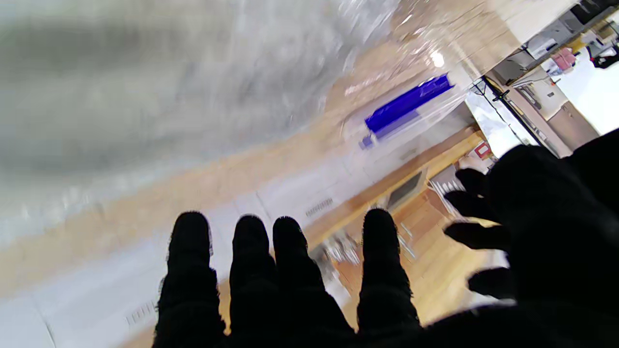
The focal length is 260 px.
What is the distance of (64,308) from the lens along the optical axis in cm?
35.8

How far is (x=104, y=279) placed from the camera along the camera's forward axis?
1.277 feet

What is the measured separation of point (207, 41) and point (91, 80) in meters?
0.063

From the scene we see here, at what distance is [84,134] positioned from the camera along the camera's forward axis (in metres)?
0.163

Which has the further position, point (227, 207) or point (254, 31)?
point (227, 207)

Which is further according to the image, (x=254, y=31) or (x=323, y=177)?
(x=323, y=177)

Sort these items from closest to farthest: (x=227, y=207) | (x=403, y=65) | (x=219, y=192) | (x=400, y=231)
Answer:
(x=403, y=65) < (x=219, y=192) < (x=227, y=207) < (x=400, y=231)

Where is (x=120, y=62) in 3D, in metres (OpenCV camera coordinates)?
(-0.096, -0.057, 0.133)

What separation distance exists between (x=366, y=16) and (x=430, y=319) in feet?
1.881

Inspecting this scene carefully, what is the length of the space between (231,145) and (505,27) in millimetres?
510

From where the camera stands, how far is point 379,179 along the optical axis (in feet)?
2.356

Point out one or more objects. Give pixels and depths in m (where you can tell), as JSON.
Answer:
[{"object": "crate", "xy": [409, 103], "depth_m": 0.422}, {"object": "film", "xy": [160, 92]}]

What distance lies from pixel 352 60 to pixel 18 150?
25.9cm

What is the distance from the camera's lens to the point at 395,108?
0.416 meters

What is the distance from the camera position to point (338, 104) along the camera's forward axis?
0.350m

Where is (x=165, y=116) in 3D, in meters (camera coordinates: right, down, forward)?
(-0.102, -0.041, 0.187)

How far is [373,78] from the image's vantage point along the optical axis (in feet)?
1.102

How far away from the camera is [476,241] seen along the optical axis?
8.78 inches
